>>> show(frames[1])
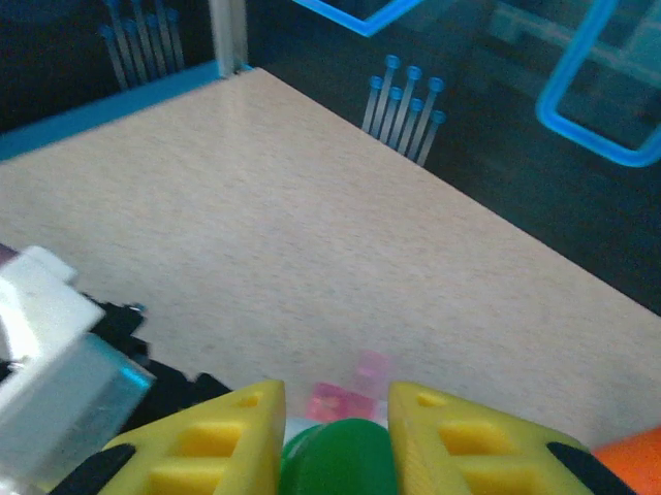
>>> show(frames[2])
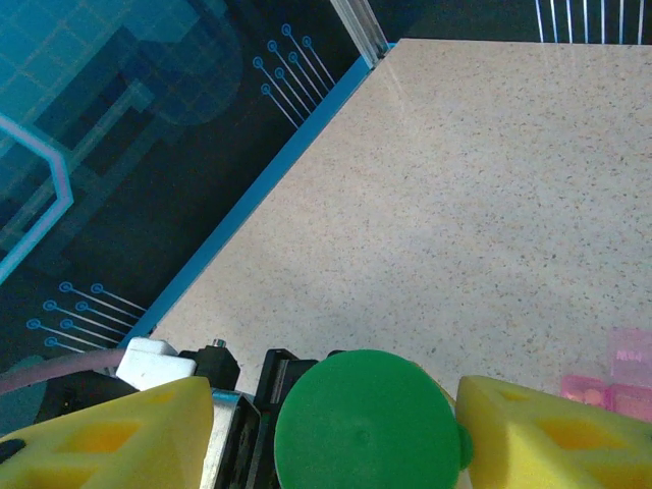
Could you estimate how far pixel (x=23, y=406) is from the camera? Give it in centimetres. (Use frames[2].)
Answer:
~17 cm
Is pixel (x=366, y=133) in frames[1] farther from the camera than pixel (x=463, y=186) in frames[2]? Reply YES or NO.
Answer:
YES
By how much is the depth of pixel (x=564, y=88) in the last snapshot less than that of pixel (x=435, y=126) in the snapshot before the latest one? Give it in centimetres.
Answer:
11 cm
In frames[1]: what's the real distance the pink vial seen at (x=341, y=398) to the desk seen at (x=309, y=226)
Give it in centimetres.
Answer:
~23 cm
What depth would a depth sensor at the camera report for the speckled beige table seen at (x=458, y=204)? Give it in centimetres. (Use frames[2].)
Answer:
~45 cm
